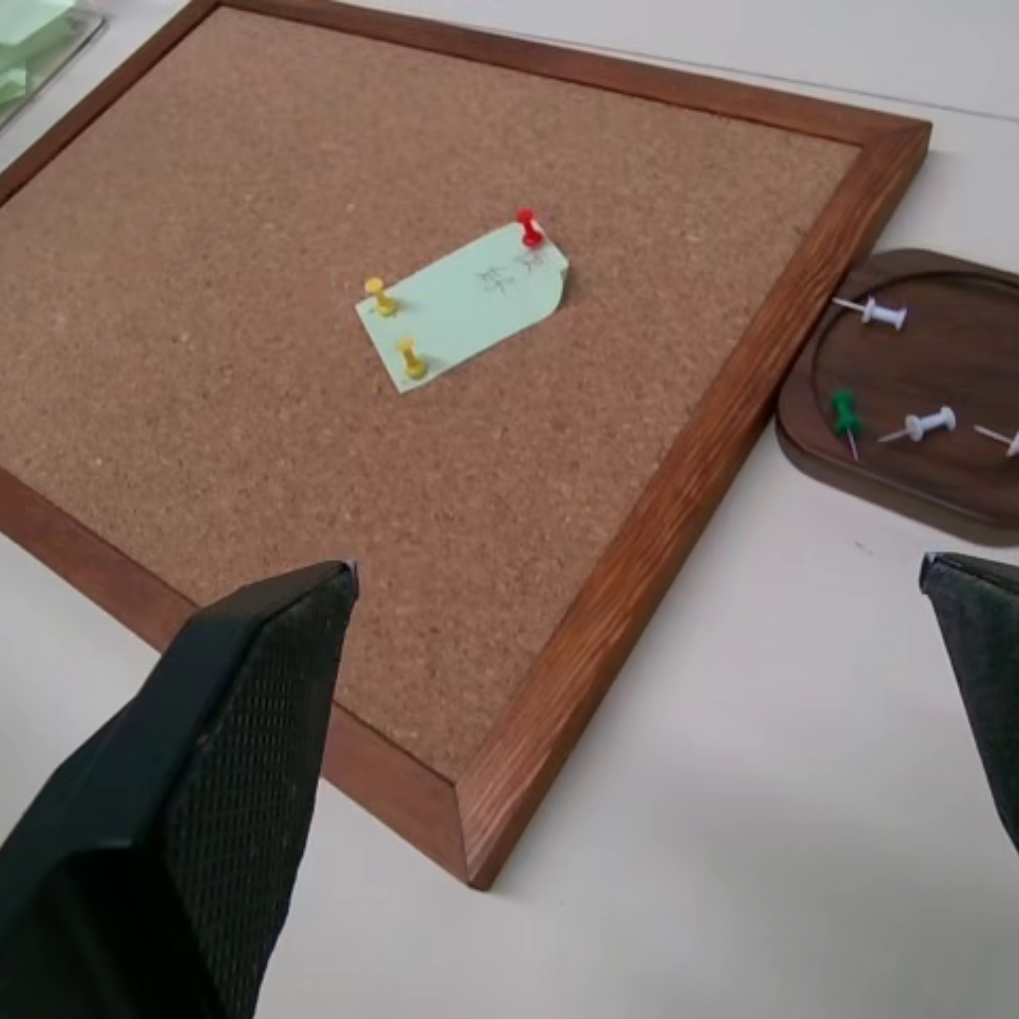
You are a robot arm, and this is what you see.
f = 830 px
Q1. I'm curious how long the green note @ 463,306 is.
A1. 3.0 inches

Q2. What depth would a depth sensor at the camera report for the green note @ 463,306?
A2. 11.7 inches

Q3. What distance separates the tray @ 962,393 from the camera?
A3. 9.7 inches

